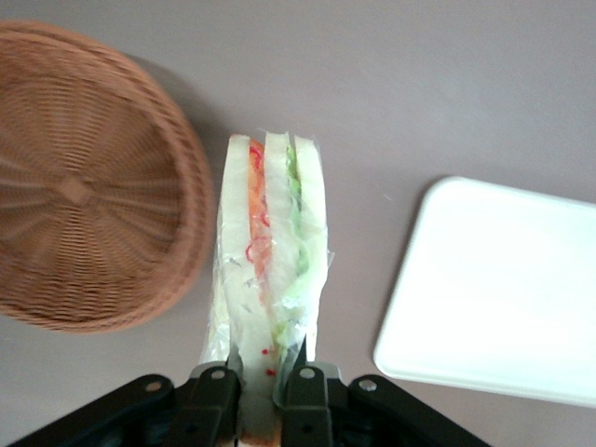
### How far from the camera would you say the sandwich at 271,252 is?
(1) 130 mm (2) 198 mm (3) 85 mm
(1)

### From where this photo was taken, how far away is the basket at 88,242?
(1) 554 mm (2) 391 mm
(2)

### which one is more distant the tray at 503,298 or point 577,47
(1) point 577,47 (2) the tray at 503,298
(2)

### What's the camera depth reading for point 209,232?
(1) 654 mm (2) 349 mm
(2)

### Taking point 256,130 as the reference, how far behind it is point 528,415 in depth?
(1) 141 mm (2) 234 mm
(1)

